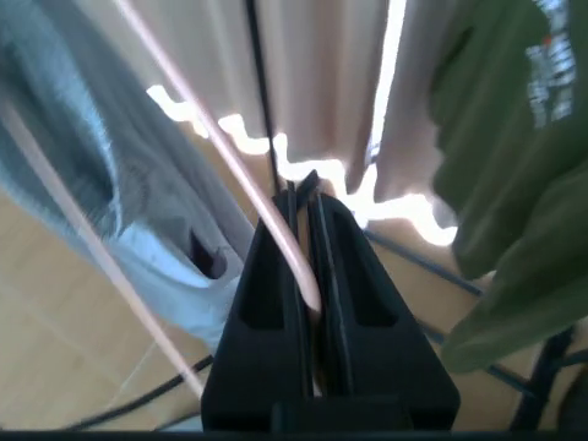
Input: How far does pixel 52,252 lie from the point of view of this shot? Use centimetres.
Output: 112.0
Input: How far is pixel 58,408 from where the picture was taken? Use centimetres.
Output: 94.3
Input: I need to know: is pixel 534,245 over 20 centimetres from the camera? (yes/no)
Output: yes
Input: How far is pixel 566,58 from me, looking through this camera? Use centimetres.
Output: 34.5
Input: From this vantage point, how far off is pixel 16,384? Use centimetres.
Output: 97.7
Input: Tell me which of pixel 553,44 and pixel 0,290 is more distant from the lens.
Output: pixel 0,290
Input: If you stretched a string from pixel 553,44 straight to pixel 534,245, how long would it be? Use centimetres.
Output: 18.2
